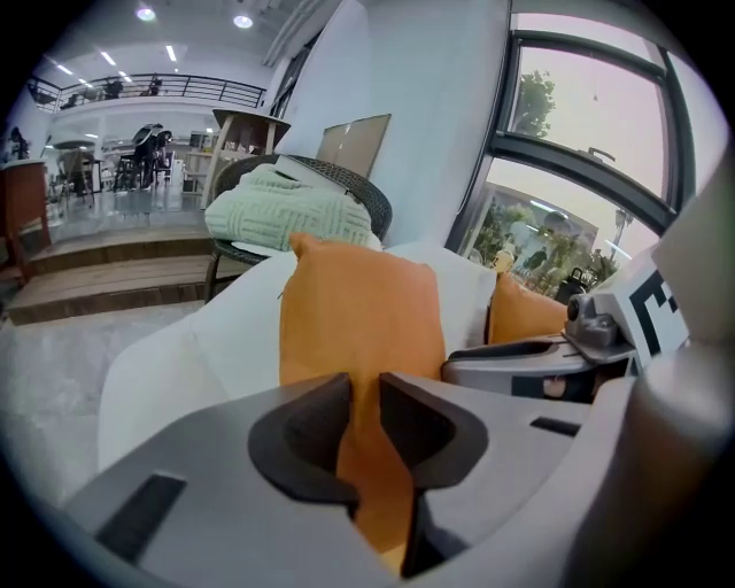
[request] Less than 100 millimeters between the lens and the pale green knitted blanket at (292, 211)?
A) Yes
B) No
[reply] B)
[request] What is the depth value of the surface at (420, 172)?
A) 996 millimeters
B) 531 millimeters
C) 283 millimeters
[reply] B)
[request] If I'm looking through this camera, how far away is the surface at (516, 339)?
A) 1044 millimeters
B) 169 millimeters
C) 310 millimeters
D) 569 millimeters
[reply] B)
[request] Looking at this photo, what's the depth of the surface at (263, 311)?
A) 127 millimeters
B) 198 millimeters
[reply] B)
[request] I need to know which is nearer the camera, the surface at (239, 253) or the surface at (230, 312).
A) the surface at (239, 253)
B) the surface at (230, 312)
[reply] B)
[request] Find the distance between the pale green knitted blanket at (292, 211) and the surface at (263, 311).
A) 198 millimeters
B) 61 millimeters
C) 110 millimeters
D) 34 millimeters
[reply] A)
